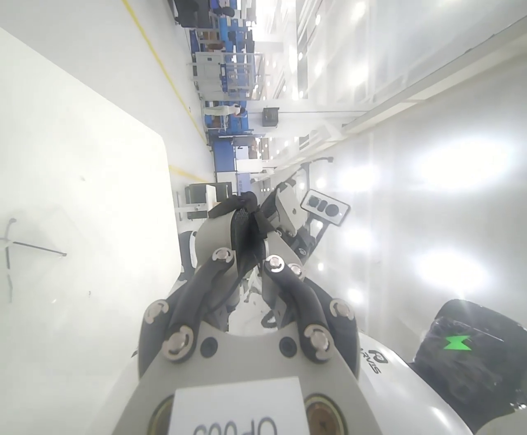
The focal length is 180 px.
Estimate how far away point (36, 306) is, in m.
0.243
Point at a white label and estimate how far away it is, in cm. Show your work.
Position in the image: (269, 407)
Endpoints: (173, 406), (304, 406)
Size in the image = 304 - 173 = 131 px
Physical size ≈ 3.4 cm
Distance from the camera = focal length × physical size / size in the image = 180 × 3.4 / 131 = 4.7 cm
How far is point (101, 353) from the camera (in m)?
0.345
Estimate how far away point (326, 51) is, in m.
5.145
